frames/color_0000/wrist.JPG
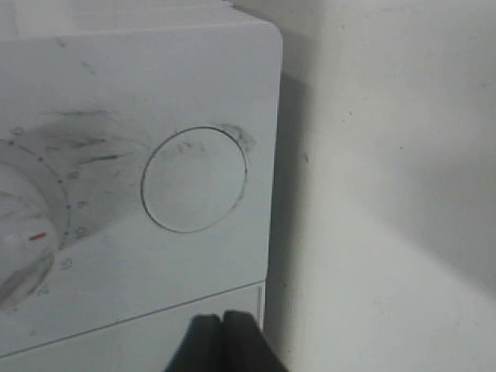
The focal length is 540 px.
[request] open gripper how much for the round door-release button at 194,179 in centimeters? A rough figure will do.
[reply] 4 centimeters
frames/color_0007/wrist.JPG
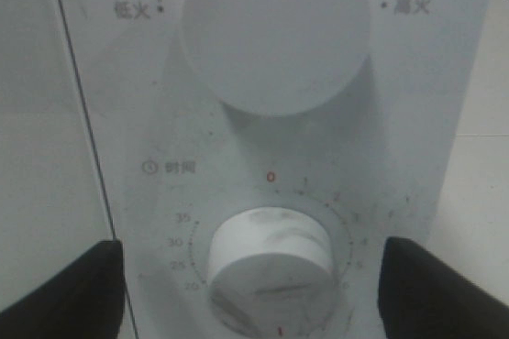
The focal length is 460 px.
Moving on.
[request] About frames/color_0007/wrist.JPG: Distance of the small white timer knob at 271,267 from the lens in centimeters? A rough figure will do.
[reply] 12 centimeters
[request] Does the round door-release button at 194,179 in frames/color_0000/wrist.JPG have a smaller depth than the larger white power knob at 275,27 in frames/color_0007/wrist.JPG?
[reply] no
